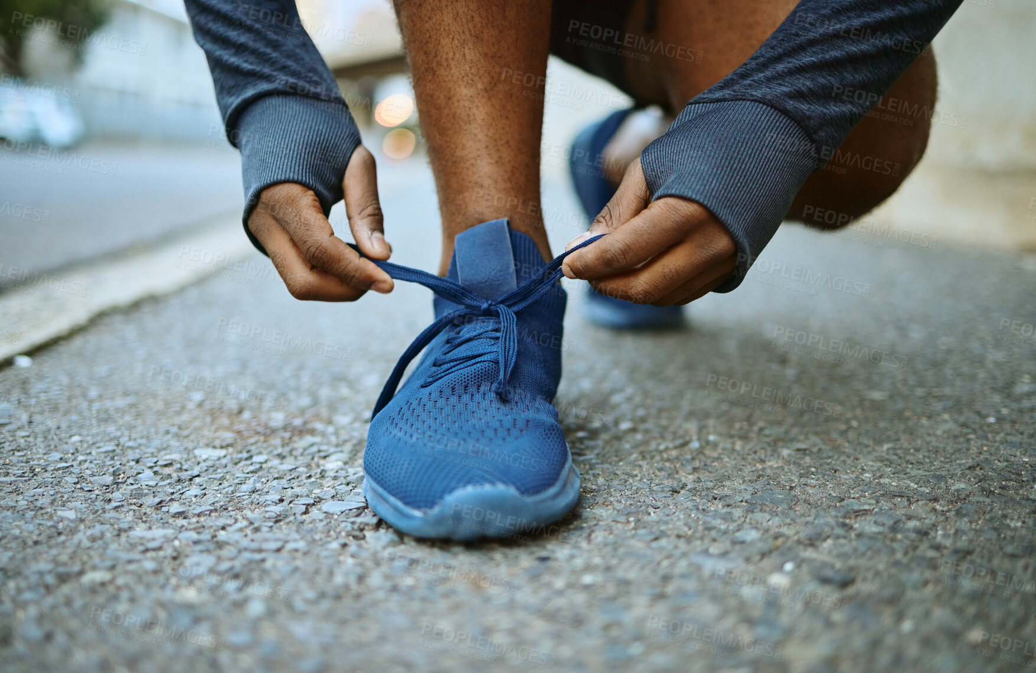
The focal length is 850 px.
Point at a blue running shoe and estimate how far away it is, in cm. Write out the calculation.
Location: (476, 400)
Edge pixels: (451, 537), (507, 223)
Size in the image = √((507 - 451)² + (537 - 223)²) = 319 px
True size ≈ 18.5 cm
Distance = focal length × true size / size in the image = 850 × 18.5 / 319 = 49.3 cm
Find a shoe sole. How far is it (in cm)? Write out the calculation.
Location: (477, 509)
Edge pixels: (378, 516), (575, 503)
Size in the image = √((575 - 378)² + (516 - 503)²) = 197 px
True size ≈ 10.1 cm
Distance = focal length × true size / size in the image = 850 × 10.1 / 197 = 43.6 cm
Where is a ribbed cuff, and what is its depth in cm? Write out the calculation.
Location: (734, 169)
Edge pixels: (672, 126), (787, 208)
Size in the image = √((787 - 672)² + (208 - 126)²) = 141 px
True size ≈ 8.1 cm
Distance = focal length × true size / size in the image = 850 × 8.1 / 141 = 48.8 cm
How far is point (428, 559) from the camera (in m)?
0.427
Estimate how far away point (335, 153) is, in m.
0.554
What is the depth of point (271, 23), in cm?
58.8
